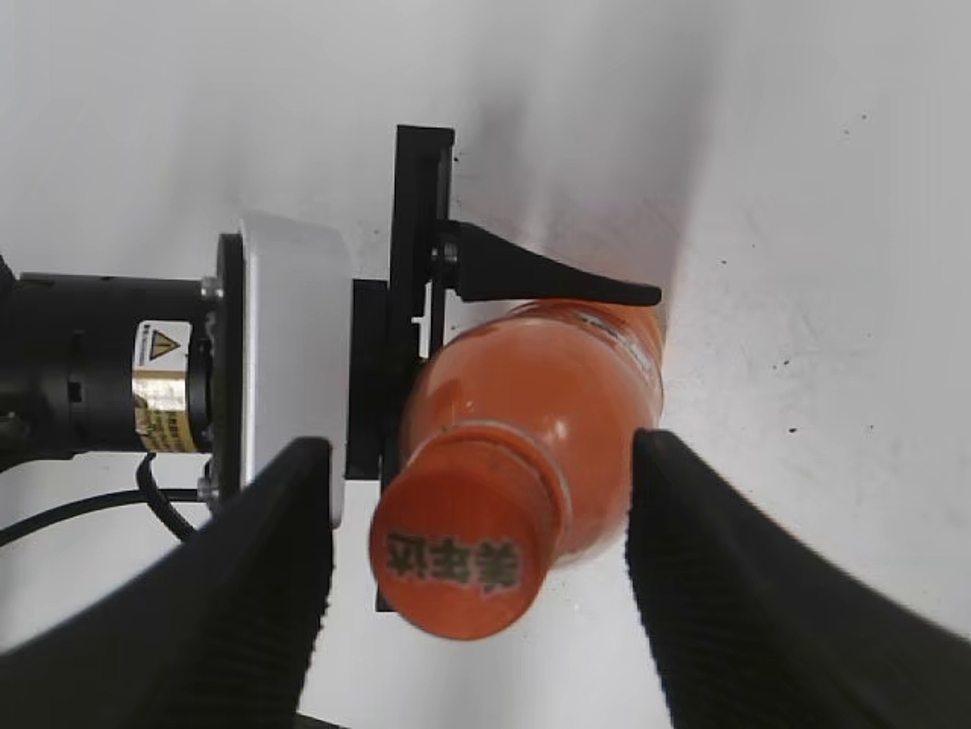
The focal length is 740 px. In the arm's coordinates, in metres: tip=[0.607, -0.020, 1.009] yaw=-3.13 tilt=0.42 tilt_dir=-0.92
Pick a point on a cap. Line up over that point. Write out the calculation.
Cap: pixel (458, 553)
Where the gripper would land: (481, 493)
Error right in the picture ≈ -0.001 m
Error up in the picture ≈ -0.006 m
Picture right, in the arm's axes = (cos(yaw), sin(yaw)) = (cos(-3.13), sin(-3.13)) = (-1.000, -0.012)
Picture up, in the arm's axes = (-sin(yaw), cos(yaw)) = (0.012, -1.000)
Move = error right × picture right + error up × picture up = -0.001 × (-1.000, -0.012) + (-0.006) × (0.012, -1.000) = (0.001, 0.006) m
Target = tip + move = (0.607, -0.020) + (0.001, 0.006) = (0.608, -0.014) m
Distance to move = √(0.001² + 0.006²) = 0.006 m
Lined up before the move (within 0.02 m)? 0.006 < 0.02, so yes
